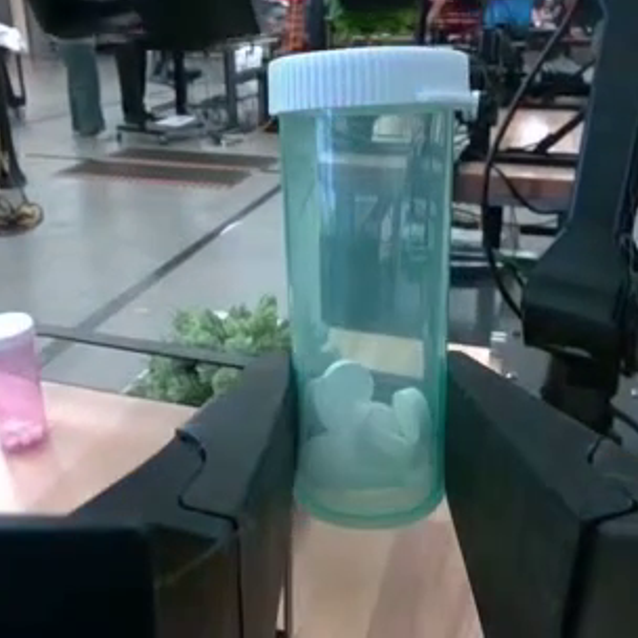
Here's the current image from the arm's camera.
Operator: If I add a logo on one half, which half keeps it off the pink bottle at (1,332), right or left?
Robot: Right
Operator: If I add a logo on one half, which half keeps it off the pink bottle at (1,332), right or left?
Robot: Right
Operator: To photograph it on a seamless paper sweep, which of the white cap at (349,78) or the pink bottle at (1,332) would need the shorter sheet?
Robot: The white cap
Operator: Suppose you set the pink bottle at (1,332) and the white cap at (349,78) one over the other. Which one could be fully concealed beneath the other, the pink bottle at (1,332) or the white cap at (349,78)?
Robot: The white cap
